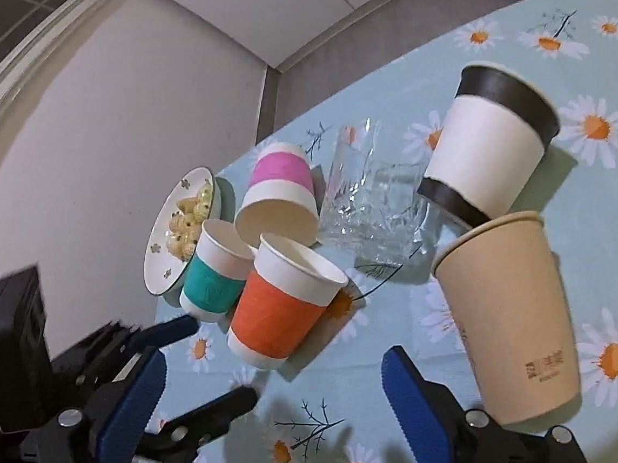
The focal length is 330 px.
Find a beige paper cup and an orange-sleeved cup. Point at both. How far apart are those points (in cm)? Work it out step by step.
Beige paper cup: pixel (497, 277), depth: about 11.9 cm
Orange-sleeved cup: pixel (290, 285), depth: about 22.6 cm
Offset across the image: about 8.5 cm
Depth offset = 22.6 - 11.9 = 10.7 cm
Distance = sqrt(offset across the image^2 + depth offset^2) = sqrt(8.5^2 + 10.7^2) = 13.7 cm
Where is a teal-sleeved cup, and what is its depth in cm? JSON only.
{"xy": [219, 270], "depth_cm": 31.2}
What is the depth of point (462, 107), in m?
0.15
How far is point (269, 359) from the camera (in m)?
0.25
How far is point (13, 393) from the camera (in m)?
0.11
